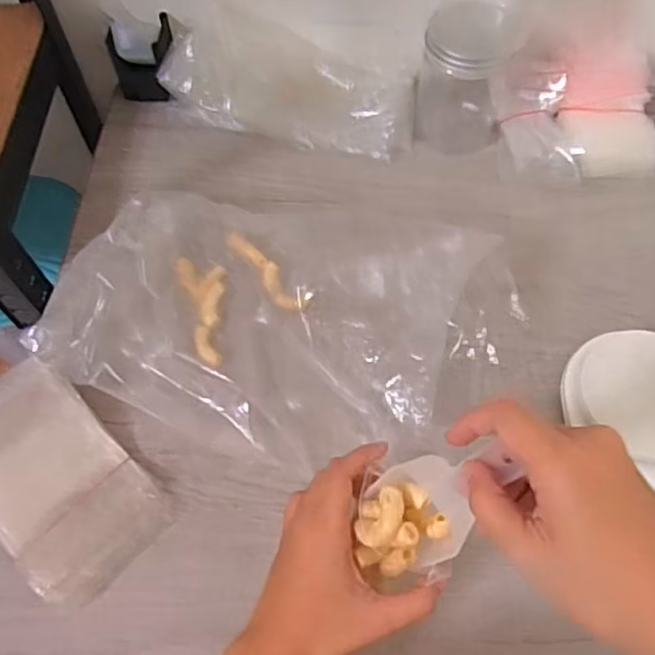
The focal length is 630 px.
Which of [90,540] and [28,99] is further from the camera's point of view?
[28,99]

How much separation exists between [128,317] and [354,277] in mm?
205

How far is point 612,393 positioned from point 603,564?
1.021 ft

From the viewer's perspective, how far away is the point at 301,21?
0.714 meters

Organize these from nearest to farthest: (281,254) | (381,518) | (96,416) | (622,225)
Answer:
(381,518)
(96,416)
(281,254)
(622,225)

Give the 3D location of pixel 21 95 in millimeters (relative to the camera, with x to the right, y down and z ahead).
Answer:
(-302, -229, 623)

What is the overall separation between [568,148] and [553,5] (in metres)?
0.166

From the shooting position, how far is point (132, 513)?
507mm

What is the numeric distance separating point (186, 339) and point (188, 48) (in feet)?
1.090

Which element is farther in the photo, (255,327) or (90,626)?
(255,327)

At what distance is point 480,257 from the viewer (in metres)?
0.563

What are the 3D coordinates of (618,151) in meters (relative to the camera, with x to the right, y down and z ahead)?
(0.316, -0.190, 0.673)

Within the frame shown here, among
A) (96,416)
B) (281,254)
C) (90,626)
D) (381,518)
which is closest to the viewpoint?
(381,518)

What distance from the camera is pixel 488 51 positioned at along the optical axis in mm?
607

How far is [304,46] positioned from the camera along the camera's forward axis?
715 millimetres

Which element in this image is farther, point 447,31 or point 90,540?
point 447,31

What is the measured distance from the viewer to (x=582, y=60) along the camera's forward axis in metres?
0.683

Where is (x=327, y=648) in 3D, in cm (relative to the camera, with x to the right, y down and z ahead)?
(0.0, 17.6, 35.3)

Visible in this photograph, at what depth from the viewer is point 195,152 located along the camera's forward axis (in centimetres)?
70.6

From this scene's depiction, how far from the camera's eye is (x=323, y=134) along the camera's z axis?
0.706 metres

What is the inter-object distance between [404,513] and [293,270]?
28.5 cm

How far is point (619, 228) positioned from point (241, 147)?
416mm

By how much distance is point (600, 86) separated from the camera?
0.680 meters
